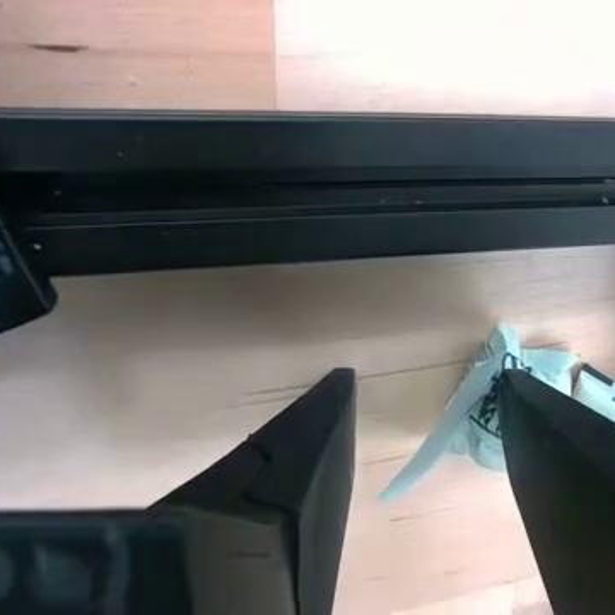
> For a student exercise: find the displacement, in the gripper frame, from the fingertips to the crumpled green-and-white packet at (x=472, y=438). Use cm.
right 0.9, down 1.4, forward 0.8
